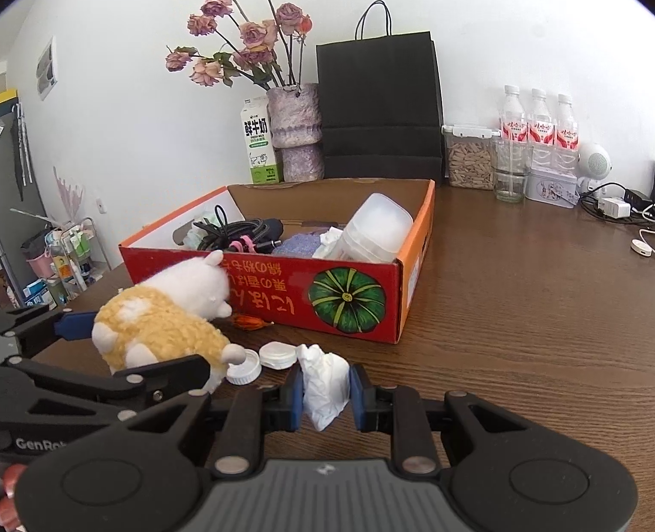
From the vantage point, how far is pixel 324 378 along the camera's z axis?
131 millimetres

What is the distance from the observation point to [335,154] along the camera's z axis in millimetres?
673

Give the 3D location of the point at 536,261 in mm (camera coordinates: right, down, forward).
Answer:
(249, -12, 321)

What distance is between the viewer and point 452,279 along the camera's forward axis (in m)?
0.307

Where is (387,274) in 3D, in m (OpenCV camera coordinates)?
(0.039, 0.005, 0.206)

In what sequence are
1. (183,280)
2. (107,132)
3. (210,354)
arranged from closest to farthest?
(210,354)
(183,280)
(107,132)

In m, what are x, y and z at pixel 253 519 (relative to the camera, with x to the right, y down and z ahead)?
(-0.012, 0.040, 0.037)

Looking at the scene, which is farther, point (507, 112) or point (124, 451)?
point (507, 112)

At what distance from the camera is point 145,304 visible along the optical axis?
0.555ft

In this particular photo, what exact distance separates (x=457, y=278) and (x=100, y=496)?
12.85 inches

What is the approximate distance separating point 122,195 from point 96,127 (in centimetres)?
38.4

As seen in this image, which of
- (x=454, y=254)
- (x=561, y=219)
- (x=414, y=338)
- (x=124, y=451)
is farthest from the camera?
(x=561, y=219)

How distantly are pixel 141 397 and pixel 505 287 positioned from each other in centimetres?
31.3

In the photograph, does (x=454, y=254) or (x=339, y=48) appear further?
(x=339, y=48)

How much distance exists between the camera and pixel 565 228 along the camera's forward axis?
1.299ft

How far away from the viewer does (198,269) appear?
0.736ft

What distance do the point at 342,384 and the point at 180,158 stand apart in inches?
44.05

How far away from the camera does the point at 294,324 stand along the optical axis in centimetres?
26.6

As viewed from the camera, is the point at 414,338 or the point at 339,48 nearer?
the point at 414,338

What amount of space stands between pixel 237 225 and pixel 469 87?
1.889ft

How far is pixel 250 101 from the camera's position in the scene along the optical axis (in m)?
0.729

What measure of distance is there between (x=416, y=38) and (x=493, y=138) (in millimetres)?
245

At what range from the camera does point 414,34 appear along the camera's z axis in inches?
18.82
